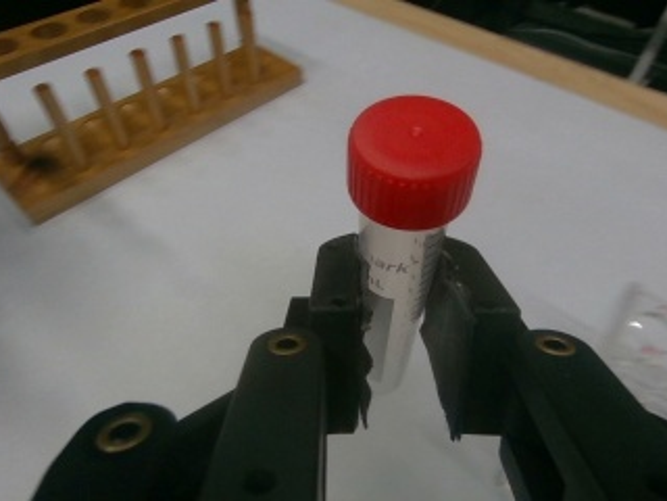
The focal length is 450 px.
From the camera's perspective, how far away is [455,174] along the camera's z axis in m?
0.054

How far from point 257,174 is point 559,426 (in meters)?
0.296

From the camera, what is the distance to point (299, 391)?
0.201 ft

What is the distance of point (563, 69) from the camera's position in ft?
1.508

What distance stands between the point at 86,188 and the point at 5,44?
0.307ft

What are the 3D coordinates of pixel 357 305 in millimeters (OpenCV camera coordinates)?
(4, 9, 76)

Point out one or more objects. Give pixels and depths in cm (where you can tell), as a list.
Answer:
- red-capped tube (407, 224): 6.0 cm
- wooden rack (117, 103)

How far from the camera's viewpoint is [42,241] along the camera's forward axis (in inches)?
11.33

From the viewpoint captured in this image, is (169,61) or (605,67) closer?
(169,61)

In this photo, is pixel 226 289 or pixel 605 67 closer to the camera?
pixel 226 289

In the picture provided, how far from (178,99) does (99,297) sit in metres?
0.178

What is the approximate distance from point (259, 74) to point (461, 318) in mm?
359

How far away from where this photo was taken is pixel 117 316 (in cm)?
25.3

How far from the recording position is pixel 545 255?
0.918ft

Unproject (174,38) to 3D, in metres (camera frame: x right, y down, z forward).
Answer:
(-0.109, -0.145, 0.312)

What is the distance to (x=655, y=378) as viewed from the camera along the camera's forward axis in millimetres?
156

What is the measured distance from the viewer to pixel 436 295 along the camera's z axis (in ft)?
0.295
